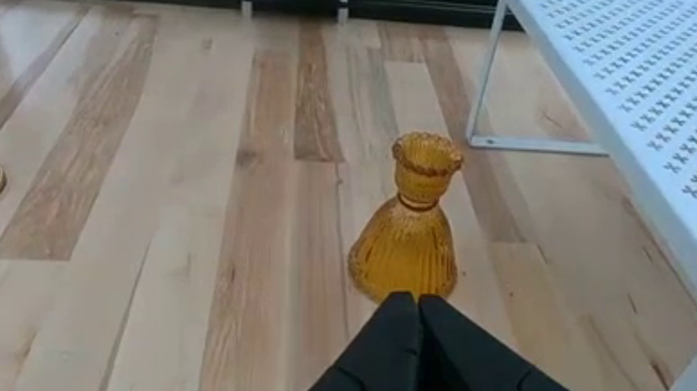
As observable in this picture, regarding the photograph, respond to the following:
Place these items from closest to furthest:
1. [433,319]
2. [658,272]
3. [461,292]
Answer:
[433,319]
[461,292]
[658,272]

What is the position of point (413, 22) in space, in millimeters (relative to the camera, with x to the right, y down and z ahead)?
(74, -195, 675)

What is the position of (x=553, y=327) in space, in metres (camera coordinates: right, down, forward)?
(0.121, 0.077, 0.339)

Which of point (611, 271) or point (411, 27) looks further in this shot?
point (411, 27)

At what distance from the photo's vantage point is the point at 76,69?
515 millimetres

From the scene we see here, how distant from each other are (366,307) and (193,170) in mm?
167

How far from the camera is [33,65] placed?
510 mm

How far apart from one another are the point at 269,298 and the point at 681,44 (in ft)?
0.932

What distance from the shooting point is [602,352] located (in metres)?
0.328

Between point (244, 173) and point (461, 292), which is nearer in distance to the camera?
point (461, 292)

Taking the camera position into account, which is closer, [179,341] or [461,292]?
[179,341]

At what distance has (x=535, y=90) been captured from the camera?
22.50 inches

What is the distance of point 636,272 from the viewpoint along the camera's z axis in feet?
1.257

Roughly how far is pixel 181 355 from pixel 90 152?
7.69 inches

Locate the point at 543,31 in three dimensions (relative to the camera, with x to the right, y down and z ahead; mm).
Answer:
(112, -94, 338)

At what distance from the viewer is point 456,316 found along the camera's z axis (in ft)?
0.299

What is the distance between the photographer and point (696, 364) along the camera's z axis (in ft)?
0.656

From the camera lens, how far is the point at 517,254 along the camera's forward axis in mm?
386

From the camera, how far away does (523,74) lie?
23.52 inches

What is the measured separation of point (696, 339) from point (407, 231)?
18.8 centimetres

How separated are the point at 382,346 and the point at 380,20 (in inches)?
24.82

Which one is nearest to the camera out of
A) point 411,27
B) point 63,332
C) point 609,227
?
point 63,332

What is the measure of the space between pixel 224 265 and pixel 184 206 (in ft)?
0.201
